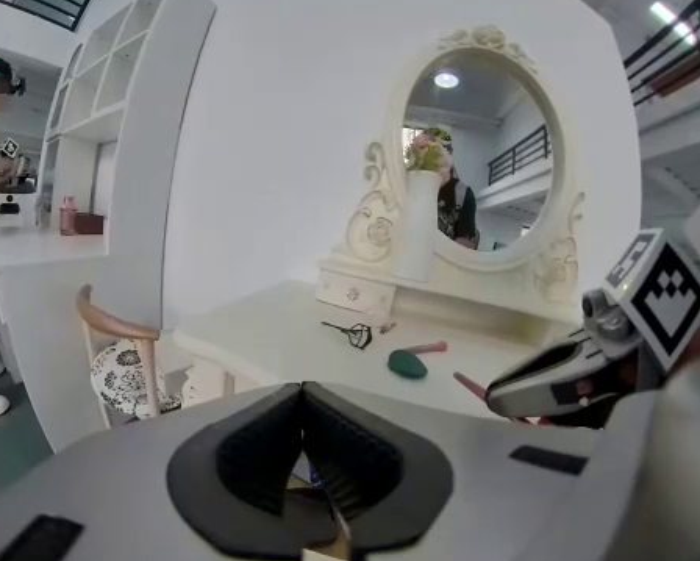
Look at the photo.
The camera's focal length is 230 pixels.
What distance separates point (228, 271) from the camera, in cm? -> 71.3 cm
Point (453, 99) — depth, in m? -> 0.556 m
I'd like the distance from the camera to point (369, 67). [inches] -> 21.6 in
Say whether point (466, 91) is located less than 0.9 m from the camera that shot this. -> Yep
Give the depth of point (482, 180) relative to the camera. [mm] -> 596 mm
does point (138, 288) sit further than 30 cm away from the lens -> Yep
